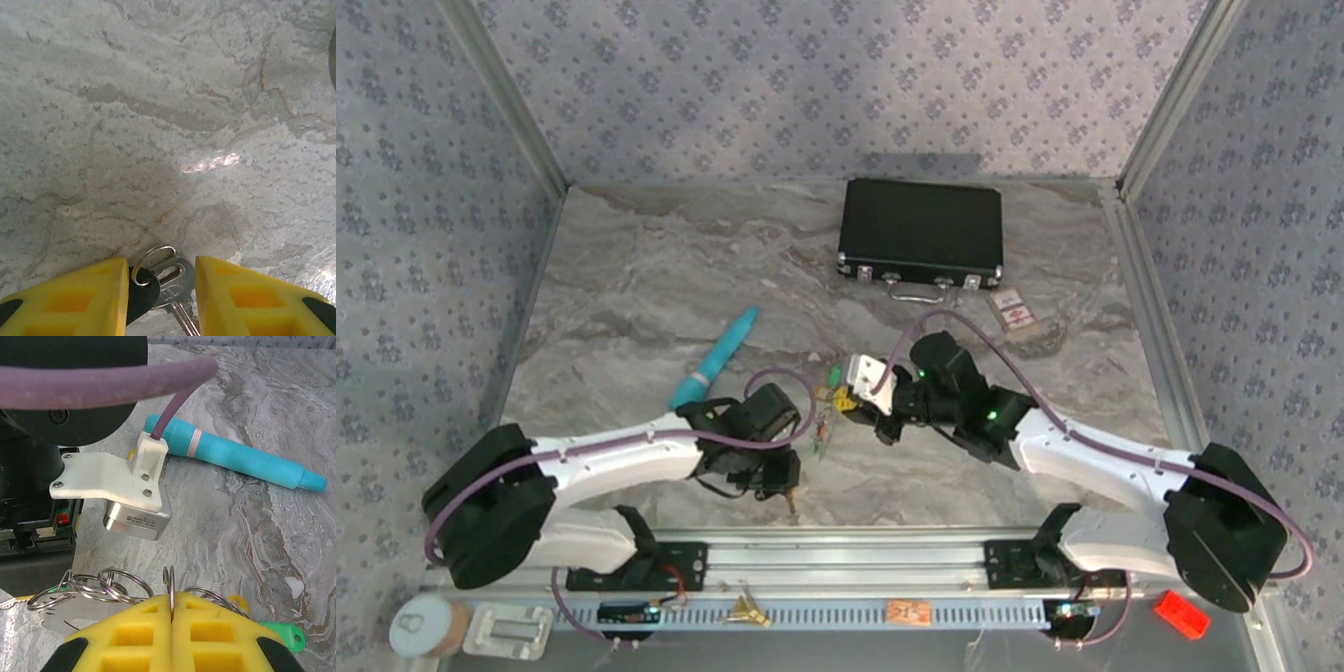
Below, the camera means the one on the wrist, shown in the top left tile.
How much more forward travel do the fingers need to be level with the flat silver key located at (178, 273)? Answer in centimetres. Around 0.9 cm to go.
